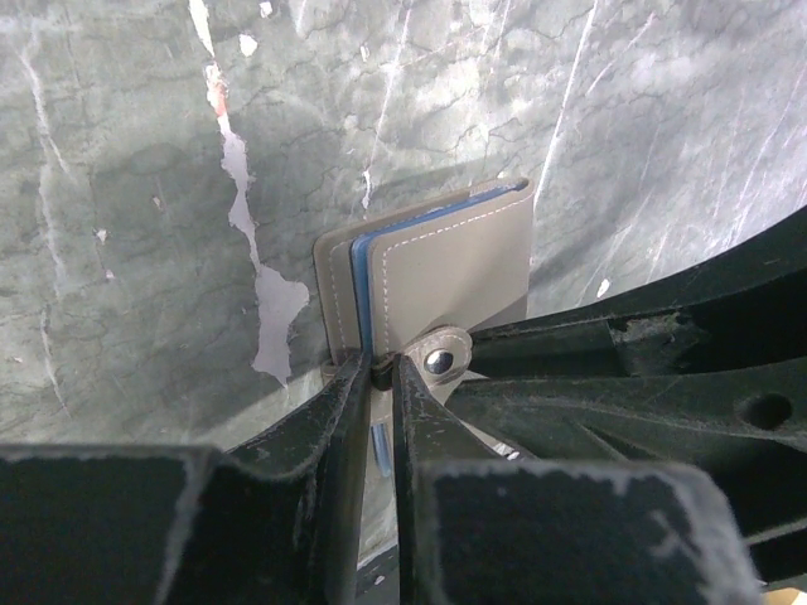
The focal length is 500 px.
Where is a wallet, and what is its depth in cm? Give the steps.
Position in the image: (441, 261)
Edges: (414, 206), (448, 324)
Span in pixels = √((448 - 414)² + (324 - 206)²) = 123 px
True span ≈ 3.9 cm
Depth = focal length · true span / span in pixels = 500 · 3.9 / 123 = 15.9 cm
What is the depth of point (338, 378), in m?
0.123
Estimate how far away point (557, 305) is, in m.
0.230
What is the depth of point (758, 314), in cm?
12.7
